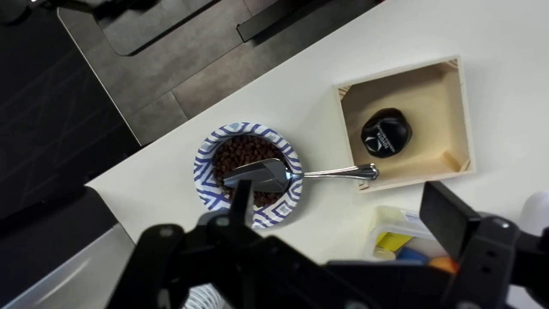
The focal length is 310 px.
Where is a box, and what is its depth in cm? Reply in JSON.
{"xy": [420, 88], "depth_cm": 38.8}
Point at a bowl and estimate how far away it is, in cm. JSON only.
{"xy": [271, 213], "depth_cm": 43.8}
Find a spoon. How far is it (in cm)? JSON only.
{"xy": [267, 172], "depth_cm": 43.0}
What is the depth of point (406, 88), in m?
0.391
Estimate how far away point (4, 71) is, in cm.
150.5
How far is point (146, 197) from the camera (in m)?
0.505
